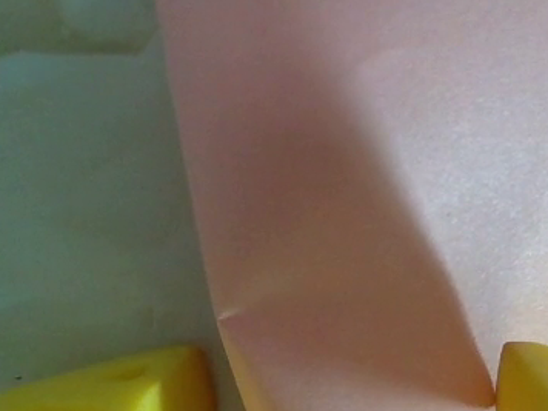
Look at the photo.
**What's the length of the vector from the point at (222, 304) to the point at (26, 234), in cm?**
2.9 centimetres.

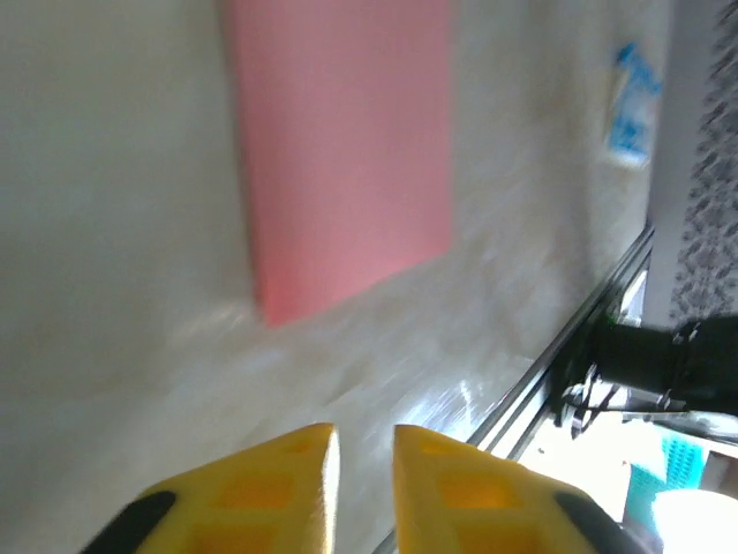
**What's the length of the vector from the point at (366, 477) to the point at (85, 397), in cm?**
11.5 centimetres.

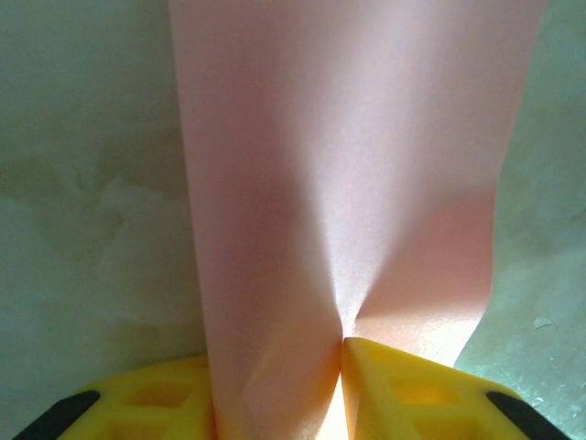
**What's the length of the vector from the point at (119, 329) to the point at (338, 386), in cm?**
5.8 centimetres.

